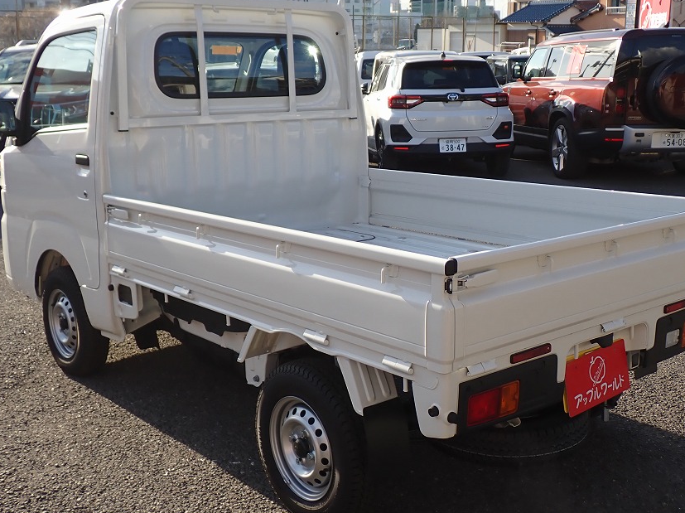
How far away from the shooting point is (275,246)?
3216 mm

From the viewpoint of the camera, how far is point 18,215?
16.9ft

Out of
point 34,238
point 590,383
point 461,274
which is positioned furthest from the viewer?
point 34,238

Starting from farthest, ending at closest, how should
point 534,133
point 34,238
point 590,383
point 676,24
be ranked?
point 676,24, point 534,133, point 34,238, point 590,383

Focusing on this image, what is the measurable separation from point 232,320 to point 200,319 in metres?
0.27

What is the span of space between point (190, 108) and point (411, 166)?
8.11m

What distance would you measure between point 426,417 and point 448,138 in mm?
8742

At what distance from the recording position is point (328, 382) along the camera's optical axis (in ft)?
10.2

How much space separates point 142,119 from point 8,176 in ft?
4.13

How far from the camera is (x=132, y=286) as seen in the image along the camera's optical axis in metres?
4.15

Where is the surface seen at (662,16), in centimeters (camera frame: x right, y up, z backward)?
(1028, 769, -2630)

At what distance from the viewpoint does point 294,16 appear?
4.99 m

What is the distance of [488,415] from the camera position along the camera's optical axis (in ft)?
9.34

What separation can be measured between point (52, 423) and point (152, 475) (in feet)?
2.89

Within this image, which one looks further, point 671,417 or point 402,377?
point 671,417

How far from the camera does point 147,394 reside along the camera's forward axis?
4.73 m

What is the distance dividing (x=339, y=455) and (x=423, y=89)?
8.68 m

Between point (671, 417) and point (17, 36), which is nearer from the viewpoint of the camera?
point (671, 417)

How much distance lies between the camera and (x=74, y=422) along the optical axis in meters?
4.37

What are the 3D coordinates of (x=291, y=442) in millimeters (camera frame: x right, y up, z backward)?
(-207, -750, -3377)

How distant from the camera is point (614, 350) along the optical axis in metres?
3.27

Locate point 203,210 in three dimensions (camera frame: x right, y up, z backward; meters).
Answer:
(-0.79, 0.26, -4.72)

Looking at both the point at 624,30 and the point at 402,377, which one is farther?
the point at 624,30
